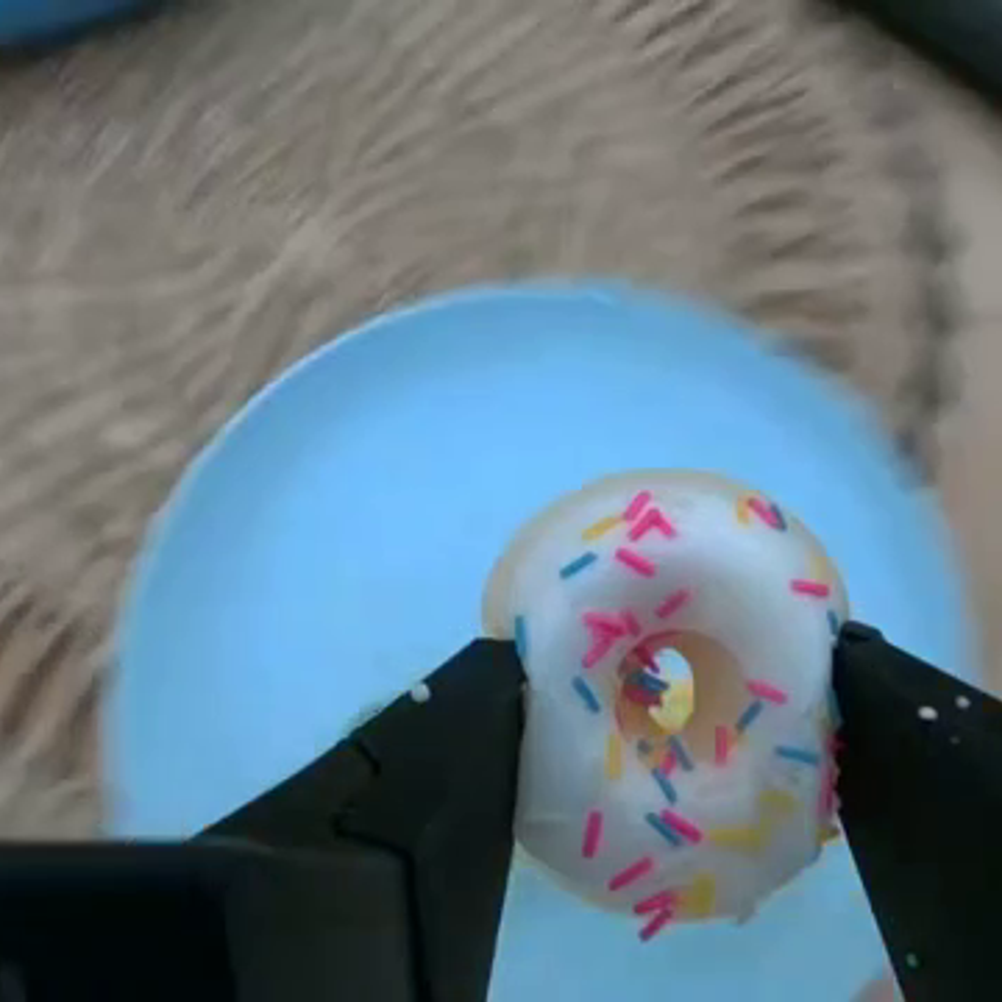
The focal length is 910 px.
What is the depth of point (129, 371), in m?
0.252
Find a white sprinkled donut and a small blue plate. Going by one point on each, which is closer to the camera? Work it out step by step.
White sprinkled donut: pixel (663, 730), depth ≈ 9.5 cm
Small blue plate: pixel (307, 530), depth ≈ 22.0 cm
Depths: 9.5 < 22.0
Closer: white sprinkled donut
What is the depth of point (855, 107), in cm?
28.9
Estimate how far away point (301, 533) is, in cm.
21.9
